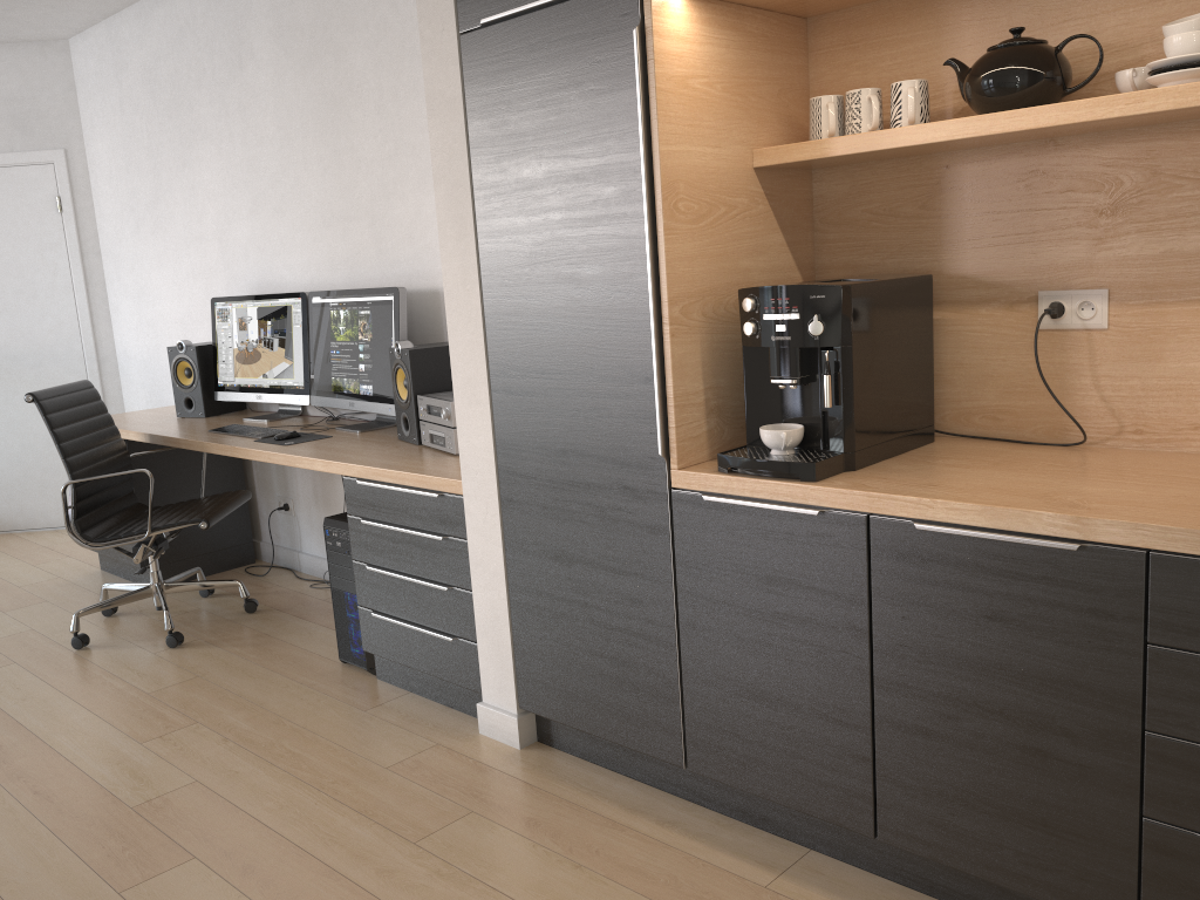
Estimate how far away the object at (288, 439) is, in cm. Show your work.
Edges: (261, 438), (331, 438)
True size ≈ 26.1 cm
Apparent size = 331 - 261 = 70 px
Focal length ≈ 1040 px
Distance from the camera = focal length × true size / apparent size = 1040 × 26.1 / 70 = 387.8 cm
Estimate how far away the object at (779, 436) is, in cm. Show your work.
Edges: (759, 435), (803, 435)
True size ≈ 9.5 cm
Apparent size = 803 - 759 = 44 px
Distance from the camera = focal length × true size / apparent size = 1040 × 9.5 / 44 = 224.5 cm
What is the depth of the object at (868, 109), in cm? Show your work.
Edges: (810, 118), (928, 99)
True size ≈ 27.2 cm
Apparent size = √((928 - 810)² + (118 - 99)²) = 120 px
Distance from the camera = focal length × true size / apparent size = 1040 × 27.2 / 120 = 235.7 cm
